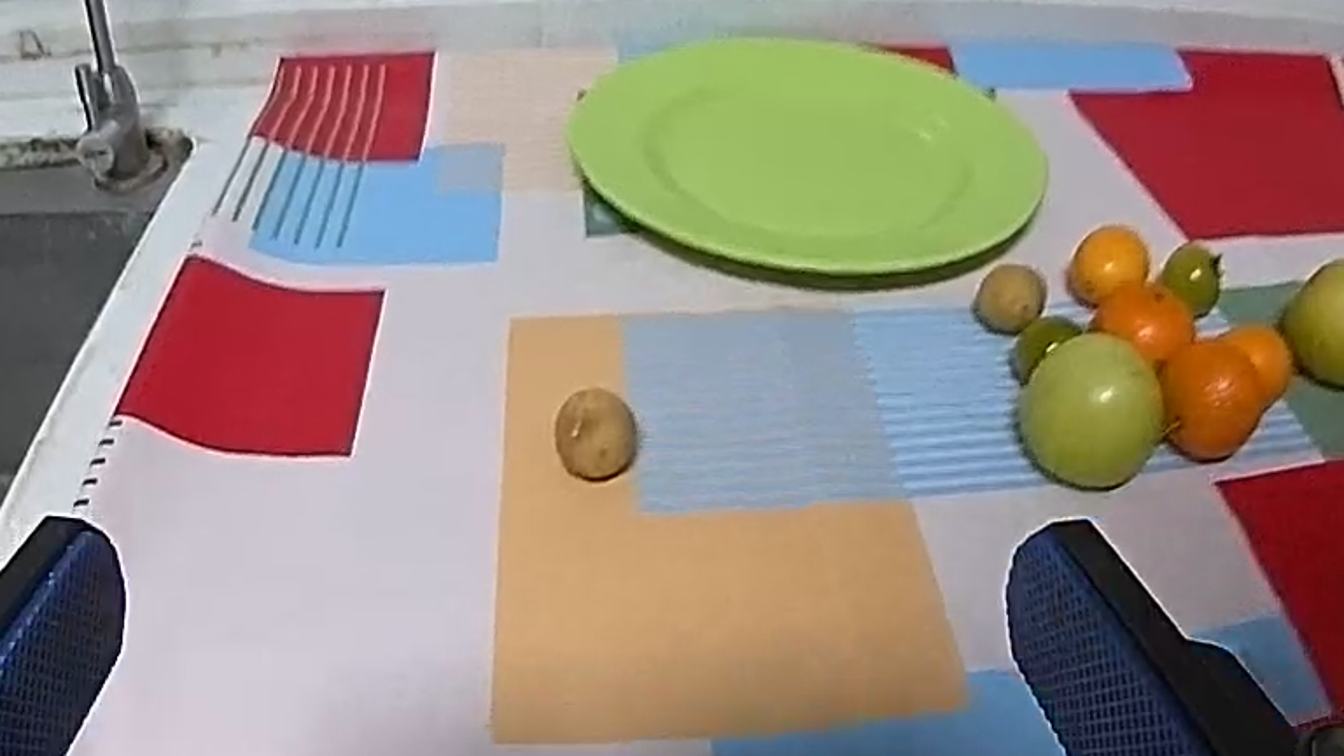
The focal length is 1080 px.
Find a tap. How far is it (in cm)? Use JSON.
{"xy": [116, 149], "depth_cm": 51.0}
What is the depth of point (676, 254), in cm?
43.6
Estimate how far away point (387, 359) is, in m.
0.38
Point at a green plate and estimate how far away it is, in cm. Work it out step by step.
Pixel: (756, 149)
Edge pixels: (570, 134), (1045, 179)
Size in pixels = √((1045 − 570)² + (179 − 134)²) = 477 px
Actual size ≈ 21.8 cm
Depth = focal length × actual size / size in pixels = 1080 × 21.8 / 477 = 49.4 cm
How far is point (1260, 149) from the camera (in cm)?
50.6
